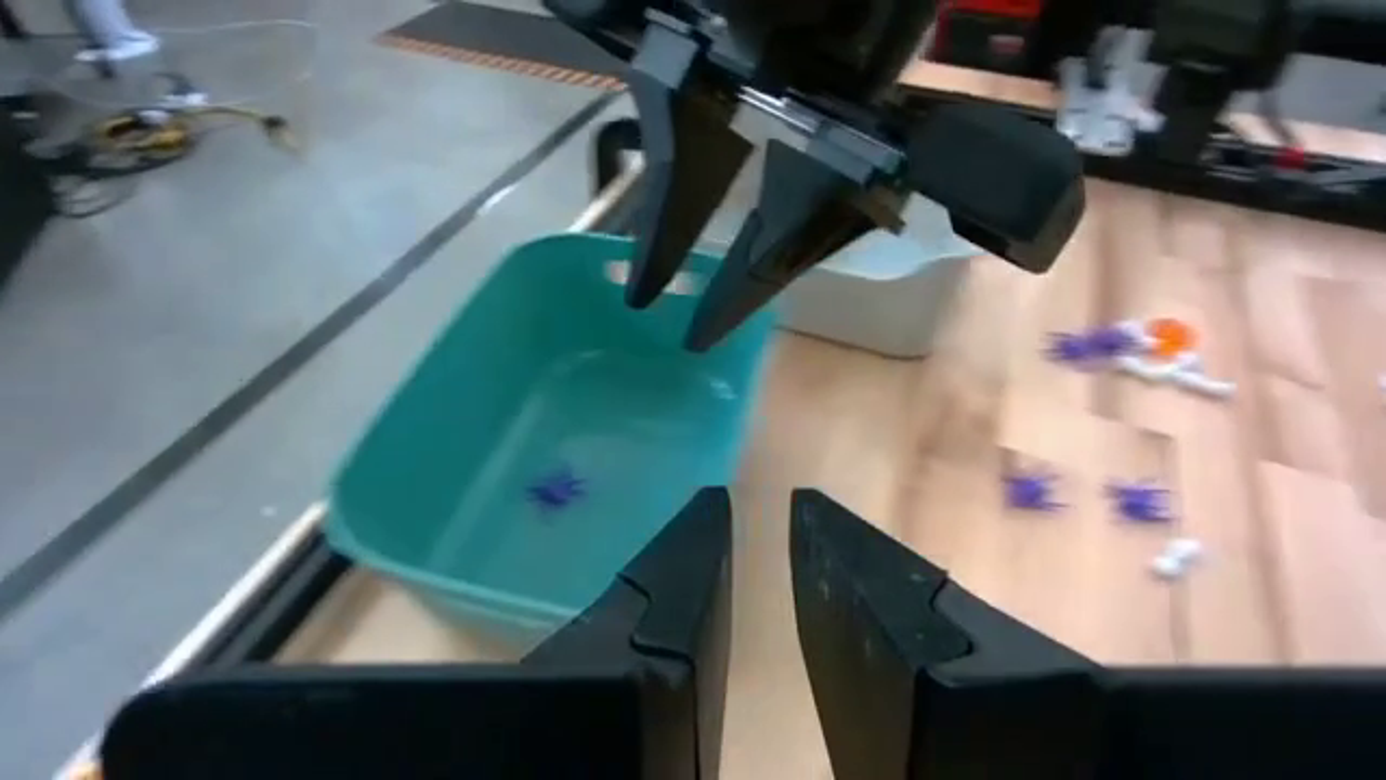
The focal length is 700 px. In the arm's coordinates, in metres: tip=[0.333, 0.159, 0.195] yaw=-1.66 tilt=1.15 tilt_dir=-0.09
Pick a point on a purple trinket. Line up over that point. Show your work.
Purple trinket: at (557, 490)
Spot straight below the gripper: below the picture
Offset right in the picture ≈ -0.082 m
Offset up in the picture ≈ 0.154 m
Picture right, in the arm's axes = (cos(yaw), sin(yaw)) = (cos(-1.66), sin(-1.66)) = (-0.089, -0.996)
Picture up, in the arm's axes = (-sin(yaw), cos(yaw)) = (0.996, -0.089)
Move = offset right × picture right + offset up × picture up = -0.082 × (-0.089, -0.996) + 0.154 × (0.996, -0.089) = (0.161, 0.068) m
Goal = tip + move = (0.333, 0.159) + (0.161, 0.068) = (0.494, 0.227) m
Distance to move = √(0.161² + 0.068²) = 0.175 m
Already lined up (within 0.02 m)? 0.175 ≥ 0.02, so no
